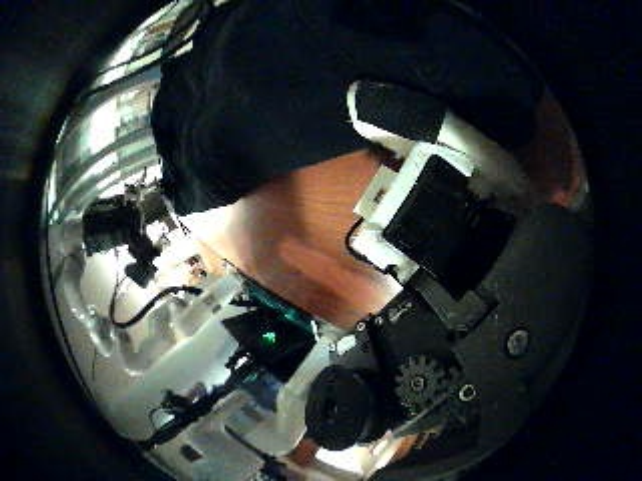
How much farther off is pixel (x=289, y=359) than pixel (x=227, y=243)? The depth offset of pixel (x=289, y=359) relative to pixel (x=227, y=243) is 13.0 cm.
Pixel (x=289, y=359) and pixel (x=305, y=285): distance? The estimated distance from pixel (x=305, y=285) to pixel (x=289, y=359) is 41.8 cm.
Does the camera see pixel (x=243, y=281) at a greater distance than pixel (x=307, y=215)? yes
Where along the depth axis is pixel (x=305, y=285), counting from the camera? The camera sees pixel (x=305, y=285) at a depth of 17.5 cm.
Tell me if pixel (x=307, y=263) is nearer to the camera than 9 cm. no
